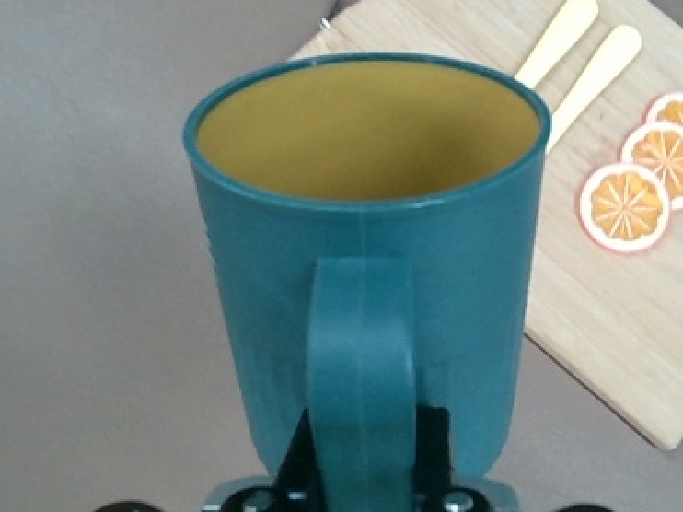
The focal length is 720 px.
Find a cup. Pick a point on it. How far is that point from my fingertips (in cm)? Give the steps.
Where the fingertips would meet: at (373, 478), depth ~ 16.4 cm
Cup: at (369, 181), depth ~ 19.7 cm
Forward = object depth - fingertip depth = 19.7 - 16.4 = 3.3 cm
Right of the fingertips ~ -0.3 cm
Down from the fingertips ~ -7.0 cm
Straight-line distance = sqrt(forward**2 + right**2 + down**2) = sqrt(3.3**2 + (-0.3)**2 + (-7.0)**2) = 7.7 cm
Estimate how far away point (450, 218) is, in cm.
14.2
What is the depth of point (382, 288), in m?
0.135
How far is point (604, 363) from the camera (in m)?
0.423
